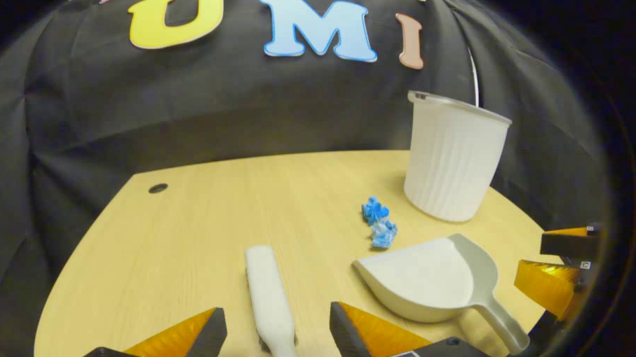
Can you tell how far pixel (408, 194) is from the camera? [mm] 514
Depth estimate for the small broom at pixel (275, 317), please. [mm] 170
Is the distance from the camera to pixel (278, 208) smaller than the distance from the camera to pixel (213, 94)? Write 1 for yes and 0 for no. 1
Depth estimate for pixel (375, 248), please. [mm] 352
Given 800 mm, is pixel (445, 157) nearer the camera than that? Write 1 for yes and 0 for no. 1
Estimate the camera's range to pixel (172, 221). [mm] 361
